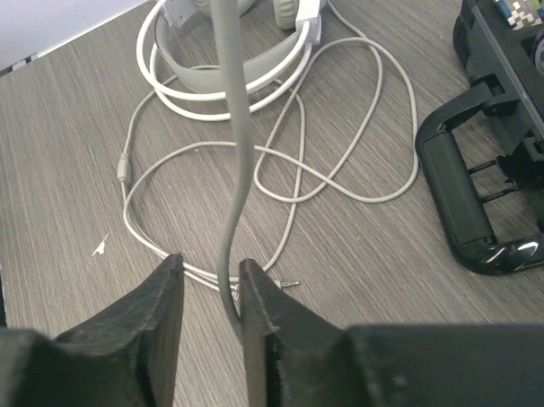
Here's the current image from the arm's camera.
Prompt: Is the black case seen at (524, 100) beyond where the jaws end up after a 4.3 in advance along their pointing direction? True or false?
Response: True.

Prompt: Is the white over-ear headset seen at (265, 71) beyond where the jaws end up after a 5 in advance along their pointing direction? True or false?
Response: True.

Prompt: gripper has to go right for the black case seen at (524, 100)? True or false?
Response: True.

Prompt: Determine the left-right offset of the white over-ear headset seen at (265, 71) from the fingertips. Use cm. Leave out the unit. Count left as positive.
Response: -4.8

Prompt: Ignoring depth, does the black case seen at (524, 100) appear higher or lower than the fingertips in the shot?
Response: Higher.

